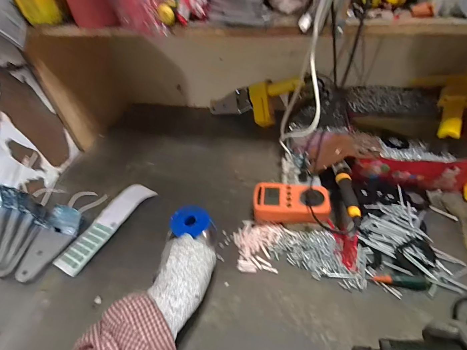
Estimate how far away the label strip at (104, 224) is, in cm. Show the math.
Edge pixels: (61, 270), (145, 187)
Actual span across the view ≈ 23.0 cm
Apparent span = √((145 − 61)² + (270 − 187)²) = 118 px
Focal length ≈ 260 px
Depth = focal length × actual span / apparent span = 260 × 23.0 / 118 = 50.7 cm
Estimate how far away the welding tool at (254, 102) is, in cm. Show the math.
Edge pixels: (209, 107), (298, 82)
Actual span across the view ≈ 25.5 cm
Apparent span = √((298 − 209)² + (107 − 82)²) = 92 px
Depth = focal length × actual span / apparent span = 260 × 25.5 / 92 = 72.1 cm
